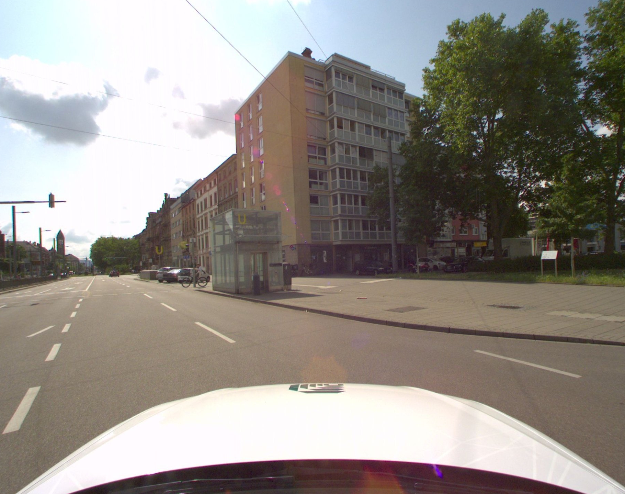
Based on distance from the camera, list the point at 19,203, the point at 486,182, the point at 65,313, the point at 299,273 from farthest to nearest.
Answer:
the point at 299,273, the point at 486,182, the point at 19,203, the point at 65,313

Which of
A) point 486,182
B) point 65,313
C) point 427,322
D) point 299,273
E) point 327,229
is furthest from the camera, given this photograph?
point 327,229

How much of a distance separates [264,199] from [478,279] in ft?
92.0

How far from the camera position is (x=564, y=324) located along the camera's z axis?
7.35 m

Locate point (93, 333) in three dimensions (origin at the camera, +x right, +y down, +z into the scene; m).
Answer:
(-5.48, 2.13, 8.23)

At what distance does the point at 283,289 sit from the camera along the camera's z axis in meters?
18.4

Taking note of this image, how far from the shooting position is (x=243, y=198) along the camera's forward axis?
45.7 meters

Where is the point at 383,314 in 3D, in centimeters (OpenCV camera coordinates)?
(198, 185, 926)

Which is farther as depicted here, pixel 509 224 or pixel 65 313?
pixel 509 224

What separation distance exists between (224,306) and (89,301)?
8455 mm

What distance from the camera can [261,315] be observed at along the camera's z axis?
10.4 m

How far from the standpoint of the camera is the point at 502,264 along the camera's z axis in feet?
88.3

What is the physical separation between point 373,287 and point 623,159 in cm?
2164

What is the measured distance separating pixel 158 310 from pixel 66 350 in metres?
5.90

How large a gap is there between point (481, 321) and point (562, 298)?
17.4ft

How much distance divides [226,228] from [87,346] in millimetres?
10981

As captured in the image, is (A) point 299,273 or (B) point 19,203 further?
(A) point 299,273

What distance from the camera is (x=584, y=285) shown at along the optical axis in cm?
1350

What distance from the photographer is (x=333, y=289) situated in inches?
717

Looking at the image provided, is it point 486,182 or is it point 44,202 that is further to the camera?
point 486,182

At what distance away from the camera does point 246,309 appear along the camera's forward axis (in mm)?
11770

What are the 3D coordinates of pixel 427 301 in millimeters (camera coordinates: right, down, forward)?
(4253, 1976, 12254)

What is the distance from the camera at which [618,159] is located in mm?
25995
